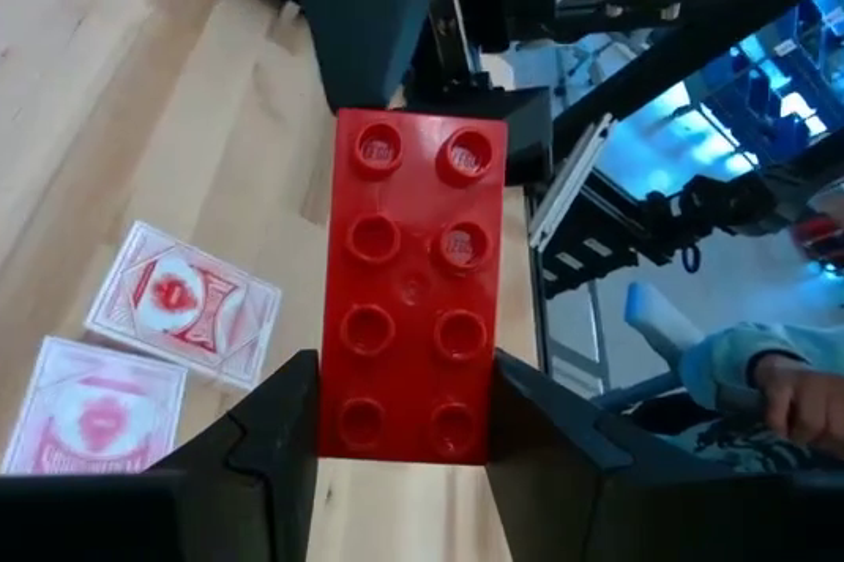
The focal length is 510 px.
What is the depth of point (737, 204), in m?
0.595
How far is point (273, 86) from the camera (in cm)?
40.3
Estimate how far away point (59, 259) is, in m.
0.260
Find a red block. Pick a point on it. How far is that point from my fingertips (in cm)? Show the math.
Where the fingertips would meet: pixel (402, 371), depth ~ 11.0 cm
Red block: pixel (412, 286), depth ~ 9.4 cm
Ahead = object depth - fingertip depth = 9.4 - 11.0 = -1.6 cm
Right of the fingertips ~ 0.0 cm
Down from the fingertips ~ -1.8 cm
Total distance = sqrt(ahead**2 + right**2 + down**2) = sqrt((-1.6)**2 + 0.0**2 + (-1.8)**2) = 2.4 cm
